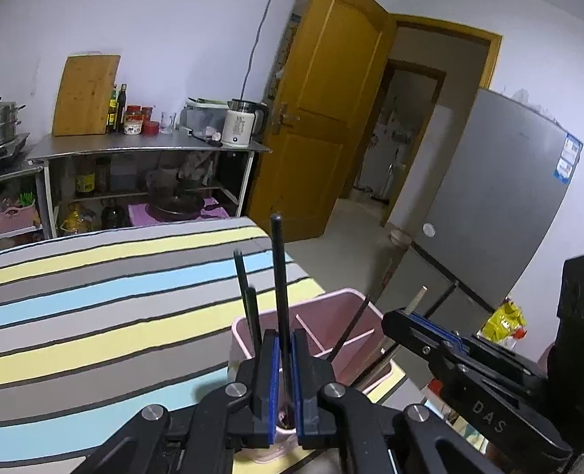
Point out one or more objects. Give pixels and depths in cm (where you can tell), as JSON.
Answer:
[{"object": "yellow door", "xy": [325, 105], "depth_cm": 157.4}, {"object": "striped cloth", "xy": [70, 320], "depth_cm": 27.0}, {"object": "pink divided holder", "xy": [336, 314], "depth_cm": 28.3}, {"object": "upright black chopstick", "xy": [279, 281]}, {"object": "grey fridge", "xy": [497, 206], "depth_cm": 81.3}]

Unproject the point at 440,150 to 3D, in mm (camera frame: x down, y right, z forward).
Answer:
(-964, 1568, 2472)

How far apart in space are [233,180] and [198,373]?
1428 mm

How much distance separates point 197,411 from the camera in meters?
0.062

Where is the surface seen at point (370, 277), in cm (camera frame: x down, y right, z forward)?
(30.4, 60.2, 199.9)

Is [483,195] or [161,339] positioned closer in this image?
[161,339]

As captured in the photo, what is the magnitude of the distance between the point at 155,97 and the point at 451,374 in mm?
1655

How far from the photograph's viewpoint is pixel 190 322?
34.9cm

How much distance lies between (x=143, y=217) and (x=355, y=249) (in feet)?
5.678

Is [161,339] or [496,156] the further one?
[496,156]

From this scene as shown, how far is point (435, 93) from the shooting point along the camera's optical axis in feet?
7.749

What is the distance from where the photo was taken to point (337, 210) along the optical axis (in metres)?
3.079

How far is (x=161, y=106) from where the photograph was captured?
1287mm

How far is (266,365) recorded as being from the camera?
0.291 ft

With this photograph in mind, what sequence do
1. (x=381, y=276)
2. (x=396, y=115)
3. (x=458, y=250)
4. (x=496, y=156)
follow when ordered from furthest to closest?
(x=396, y=115), (x=381, y=276), (x=458, y=250), (x=496, y=156)

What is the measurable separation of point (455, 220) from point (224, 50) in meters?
1.541

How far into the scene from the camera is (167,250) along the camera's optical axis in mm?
476

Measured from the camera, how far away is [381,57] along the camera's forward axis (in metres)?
1.583
